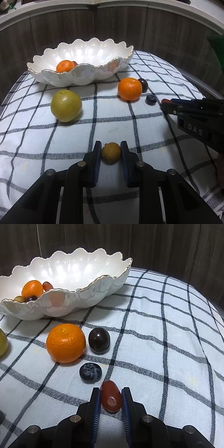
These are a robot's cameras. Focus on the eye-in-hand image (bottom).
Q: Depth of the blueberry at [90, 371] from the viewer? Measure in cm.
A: Estimated at 13 cm.
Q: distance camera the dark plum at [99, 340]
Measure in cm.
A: About 15 cm.
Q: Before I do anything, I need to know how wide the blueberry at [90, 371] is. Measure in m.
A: I'd put it at 0.02 m.
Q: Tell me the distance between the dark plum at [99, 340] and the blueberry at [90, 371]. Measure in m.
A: My estimate is 0.04 m.
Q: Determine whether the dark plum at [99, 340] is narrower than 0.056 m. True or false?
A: True.
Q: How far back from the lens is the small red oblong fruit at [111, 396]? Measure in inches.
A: It's about 4 in away.
